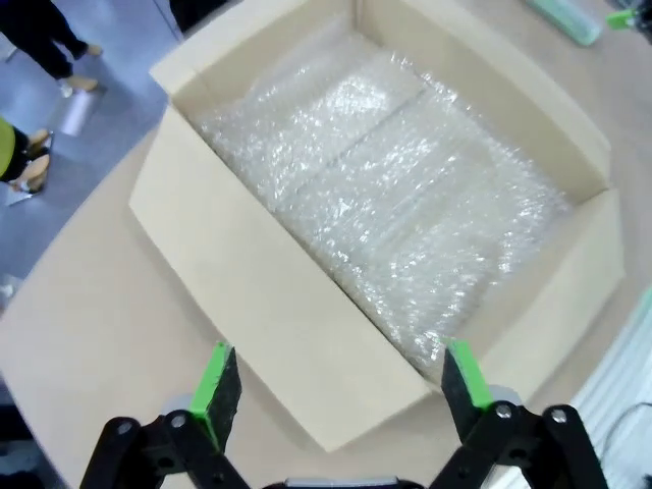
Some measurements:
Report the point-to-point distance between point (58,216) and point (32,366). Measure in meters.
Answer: 1.355 m.
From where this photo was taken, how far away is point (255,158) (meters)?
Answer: 0.386 m.
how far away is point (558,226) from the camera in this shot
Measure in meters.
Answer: 0.341 m.
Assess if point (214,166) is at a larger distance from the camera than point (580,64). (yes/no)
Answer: No.
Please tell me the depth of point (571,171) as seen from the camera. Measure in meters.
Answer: 0.310 m.
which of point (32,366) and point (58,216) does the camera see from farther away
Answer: Point (58,216).
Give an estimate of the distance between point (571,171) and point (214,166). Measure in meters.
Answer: 0.343 m.
